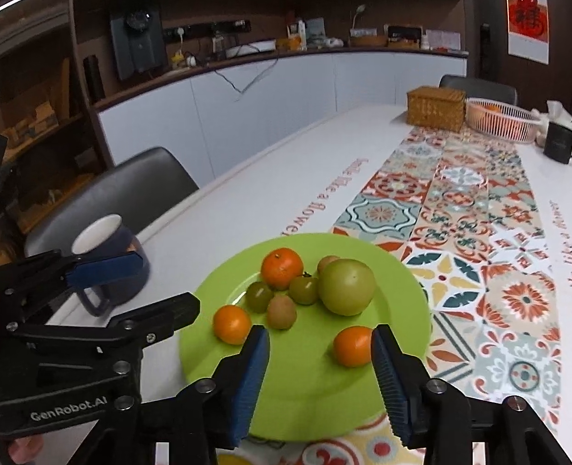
Which one is more in the foreground, the spot at pixel (255,297) or the spot at pixel (378,71)?
The spot at pixel (255,297) is nearer the lens.
From the camera, how far is the spot at pixel (317,432)?
The camera is 14.8 centimetres from the spot at pixel (317,432).
The spot at pixel (268,459) is how far from the camera?
The depth is 15.3 centimetres.
quick q: the spot at pixel (535,299) under 10 centimetres from the cam? True or false?
False.
